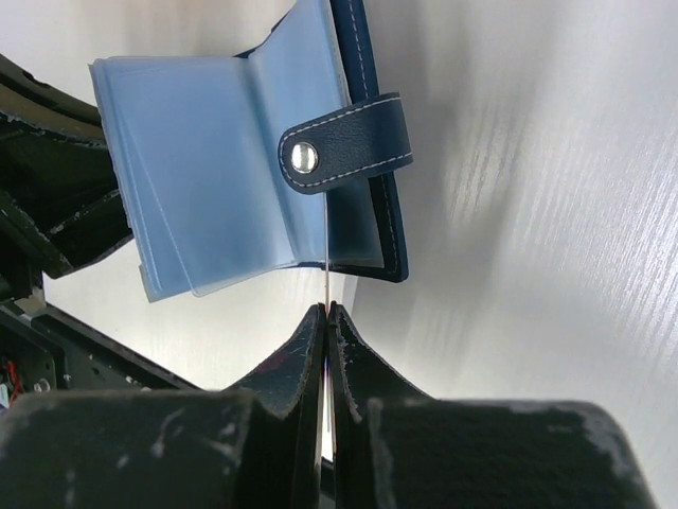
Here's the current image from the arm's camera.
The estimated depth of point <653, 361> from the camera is 14 centimetres.
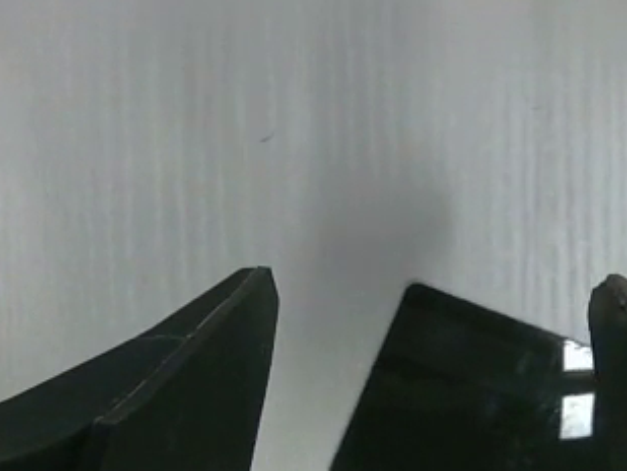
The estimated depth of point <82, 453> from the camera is 8 centimetres.
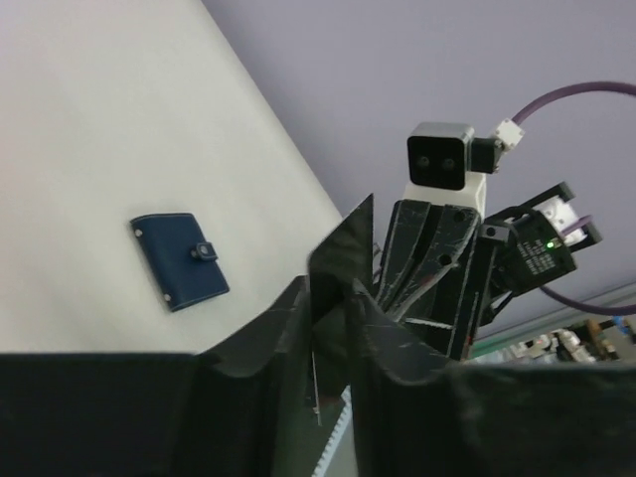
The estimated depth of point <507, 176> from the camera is 72 centimetres.
